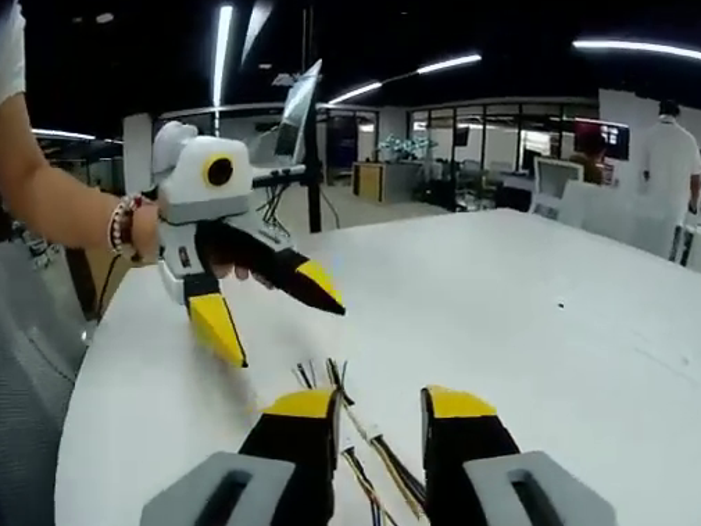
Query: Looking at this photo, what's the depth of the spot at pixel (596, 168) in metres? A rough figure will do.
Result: The camera is separated from the spot at pixel (596, 168) by 1.6 metres.
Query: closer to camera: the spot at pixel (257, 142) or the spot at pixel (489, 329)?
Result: From the camera's viewpoint, the closer of the spot at pixel (257, 142) and the spot at pixel (489, 329) is the spot at pixel (489, 329).
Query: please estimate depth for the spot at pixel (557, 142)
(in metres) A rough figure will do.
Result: The z-distance from the camera to the spot at pixel (557, 142) is 3.9 metres.
